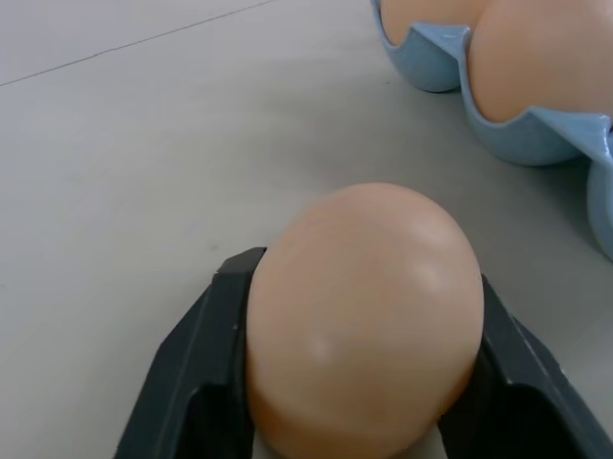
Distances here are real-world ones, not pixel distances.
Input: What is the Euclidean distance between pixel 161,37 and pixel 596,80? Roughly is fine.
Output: roughly 7 inches
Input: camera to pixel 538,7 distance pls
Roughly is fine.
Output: roughly 3 inches
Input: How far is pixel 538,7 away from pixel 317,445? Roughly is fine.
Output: roughly 4 inches
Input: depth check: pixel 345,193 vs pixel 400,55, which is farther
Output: pixel 400,55
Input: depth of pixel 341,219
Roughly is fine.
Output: roughly 3 inches
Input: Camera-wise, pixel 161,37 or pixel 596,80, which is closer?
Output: pixel 596,80
